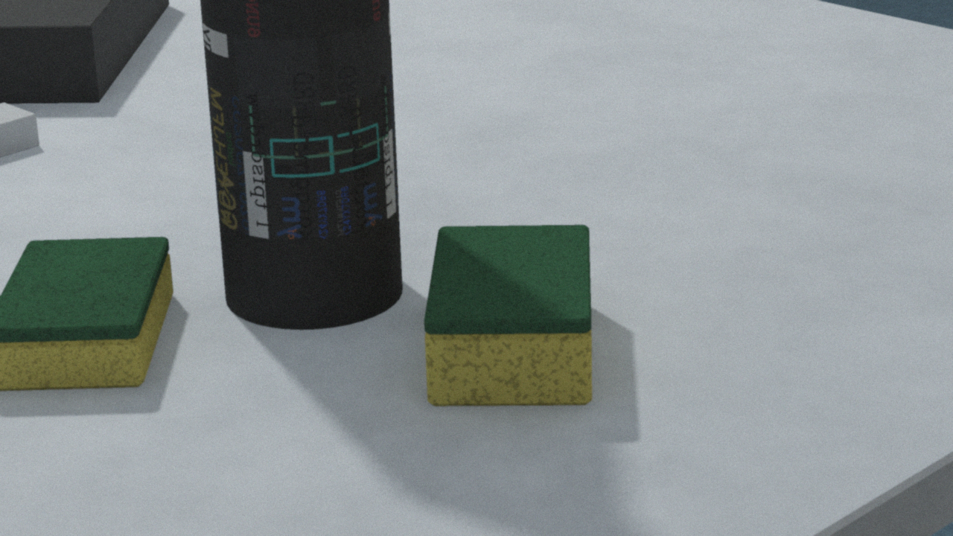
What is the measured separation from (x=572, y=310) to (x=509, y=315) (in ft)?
0.077

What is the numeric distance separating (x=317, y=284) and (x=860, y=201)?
27.7 centimetres

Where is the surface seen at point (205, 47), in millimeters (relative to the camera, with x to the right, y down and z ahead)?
(-109, -89, 818)

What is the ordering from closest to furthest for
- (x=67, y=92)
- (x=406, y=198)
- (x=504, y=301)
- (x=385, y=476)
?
(x=385, y=476) → (x=504, y=301) → (x=406, y=198) → (x=67, y=92)

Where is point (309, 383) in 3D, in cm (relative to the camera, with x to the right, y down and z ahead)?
(-6.5, 4.5, 79.1)

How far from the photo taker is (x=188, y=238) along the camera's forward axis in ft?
3.066

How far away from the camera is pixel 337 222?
2.698 ft

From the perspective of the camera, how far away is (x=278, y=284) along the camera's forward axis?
32.74 inches

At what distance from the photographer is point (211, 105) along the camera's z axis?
0.825 metres

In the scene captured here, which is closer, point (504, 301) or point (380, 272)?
point (504, 301)

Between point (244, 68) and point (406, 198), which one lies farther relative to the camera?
point (406, 198)

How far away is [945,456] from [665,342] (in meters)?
0.136

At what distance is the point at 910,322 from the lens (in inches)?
32.56

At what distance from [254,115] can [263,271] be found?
67mm

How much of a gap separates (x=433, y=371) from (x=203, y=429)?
88 millimetres

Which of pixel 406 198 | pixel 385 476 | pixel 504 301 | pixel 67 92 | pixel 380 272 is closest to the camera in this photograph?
pixel 385 476

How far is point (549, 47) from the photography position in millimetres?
1196

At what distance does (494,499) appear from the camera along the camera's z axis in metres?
0.703

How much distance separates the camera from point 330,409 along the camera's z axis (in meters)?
0.770

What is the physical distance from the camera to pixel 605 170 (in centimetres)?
100.2

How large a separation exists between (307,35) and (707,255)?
217mm

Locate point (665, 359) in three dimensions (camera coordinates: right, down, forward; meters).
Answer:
(0.074, 0.036, 0.802)

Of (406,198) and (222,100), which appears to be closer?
(222,100)
